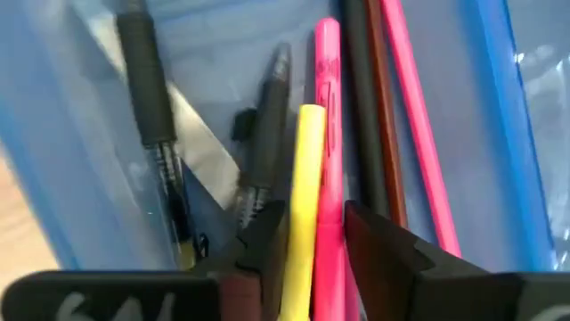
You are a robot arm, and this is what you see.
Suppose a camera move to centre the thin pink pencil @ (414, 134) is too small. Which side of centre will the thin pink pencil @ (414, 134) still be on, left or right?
Right
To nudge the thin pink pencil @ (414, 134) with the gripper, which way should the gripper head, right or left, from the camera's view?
Right
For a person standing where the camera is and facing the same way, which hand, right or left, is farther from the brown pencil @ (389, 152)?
Left
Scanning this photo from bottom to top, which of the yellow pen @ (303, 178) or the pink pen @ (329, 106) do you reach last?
The pink pen
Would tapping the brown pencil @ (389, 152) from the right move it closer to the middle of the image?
Yes
